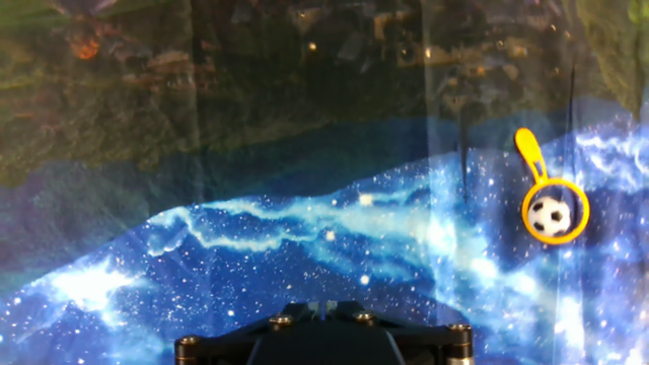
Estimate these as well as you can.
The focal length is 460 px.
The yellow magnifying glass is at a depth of 0.430 metres.
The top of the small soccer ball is 0.025 metres above the table.
